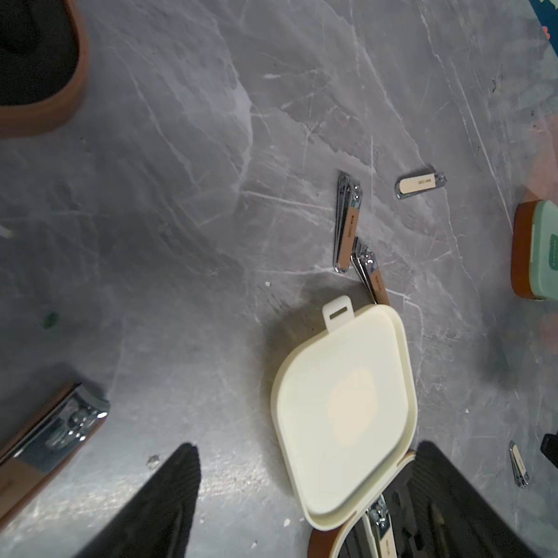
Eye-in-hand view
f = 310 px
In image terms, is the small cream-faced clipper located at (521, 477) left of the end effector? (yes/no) No.
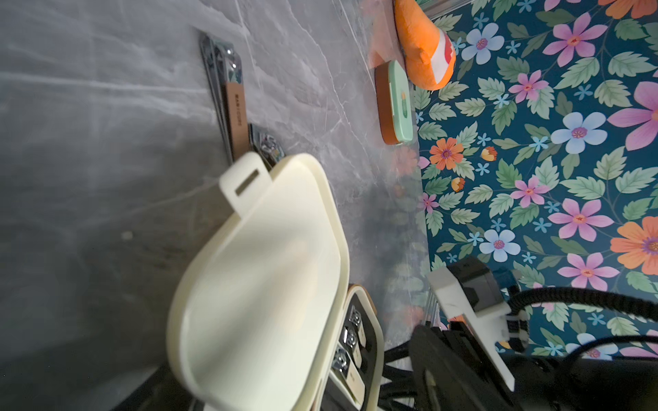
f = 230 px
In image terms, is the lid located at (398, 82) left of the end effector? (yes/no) No.
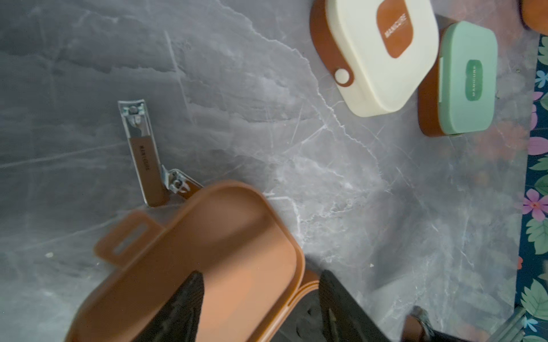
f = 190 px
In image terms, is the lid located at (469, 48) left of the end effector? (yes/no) No.
